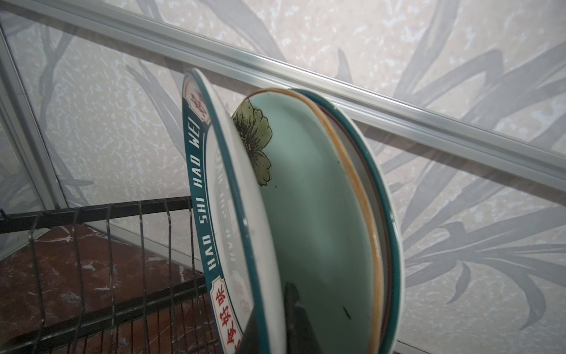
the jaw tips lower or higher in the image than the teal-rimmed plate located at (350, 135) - Lower.
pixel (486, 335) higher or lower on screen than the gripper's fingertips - Lower.
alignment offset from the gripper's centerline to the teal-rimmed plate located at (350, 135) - 3.4 cm to the right / 6.3 cm up.
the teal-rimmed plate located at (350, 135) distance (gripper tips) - 7.7 cm.
